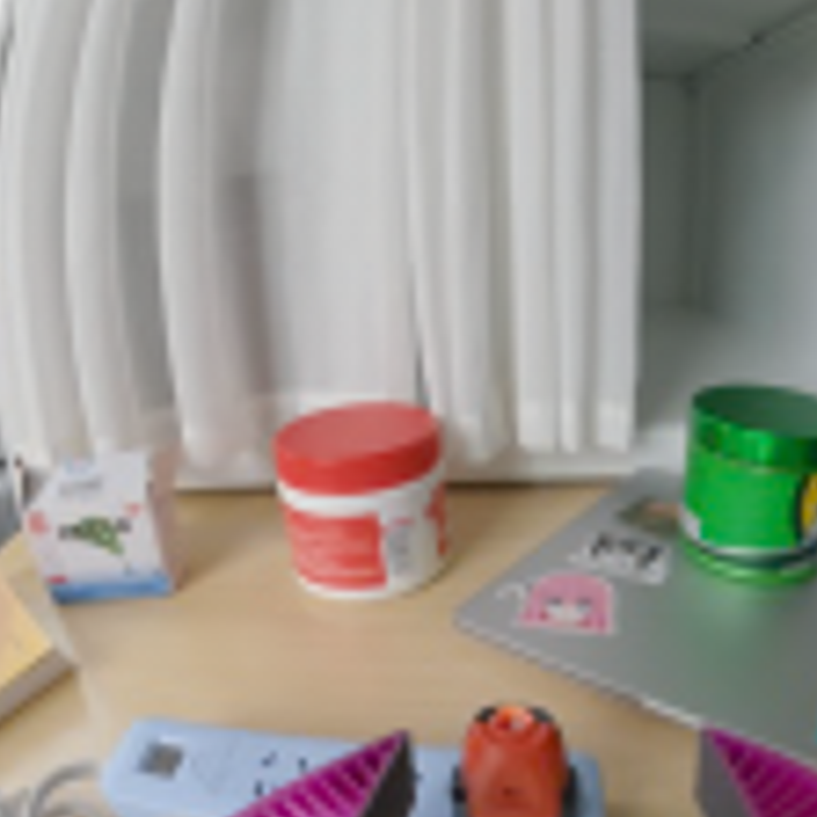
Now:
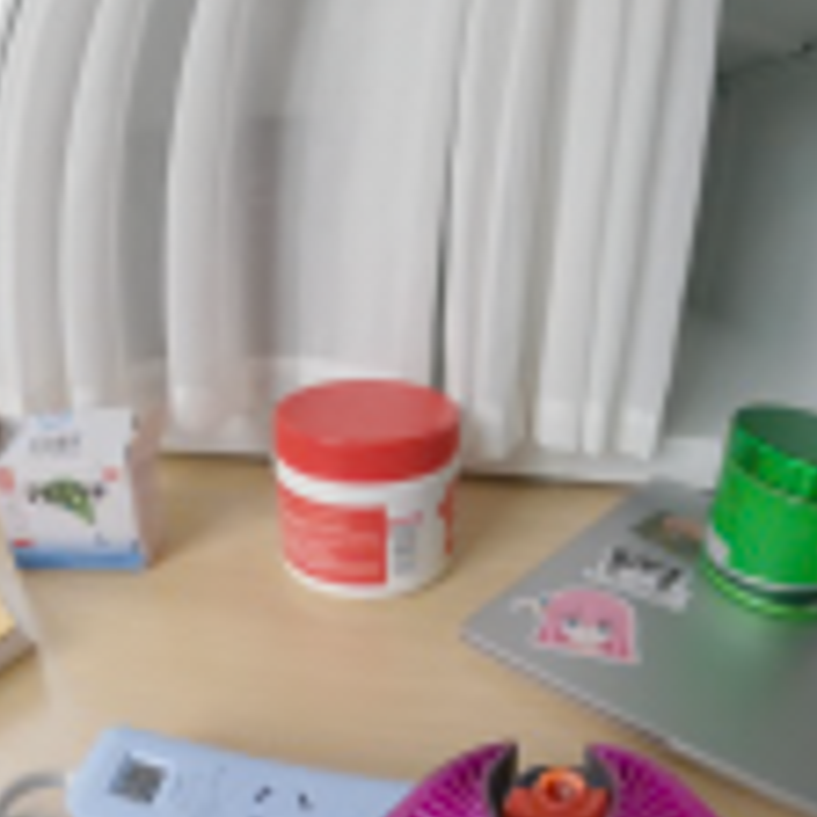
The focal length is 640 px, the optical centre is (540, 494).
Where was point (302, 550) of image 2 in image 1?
[308, 561]
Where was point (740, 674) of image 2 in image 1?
[715, 636]
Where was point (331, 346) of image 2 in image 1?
[324, 378]
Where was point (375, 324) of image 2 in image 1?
[361, 353]
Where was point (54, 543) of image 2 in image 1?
[87, 577]
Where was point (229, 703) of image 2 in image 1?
[249, 699]
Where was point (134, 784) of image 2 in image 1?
[159, 763]
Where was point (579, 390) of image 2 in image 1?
[552, 391]
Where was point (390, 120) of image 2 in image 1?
[352, 165]
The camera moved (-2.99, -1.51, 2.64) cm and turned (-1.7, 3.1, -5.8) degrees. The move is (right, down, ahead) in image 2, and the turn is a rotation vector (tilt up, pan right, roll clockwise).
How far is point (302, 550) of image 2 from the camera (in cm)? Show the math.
Match in image 1: (308, 561)
Lens distortion: too large to triangulate
Estimated depth ≈ 30.8 cm
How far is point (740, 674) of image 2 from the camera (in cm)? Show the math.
Match in image 1: (715, 636)
Lens distortion: too large to triangulate
Estimated depth ≈ 27.3 cm
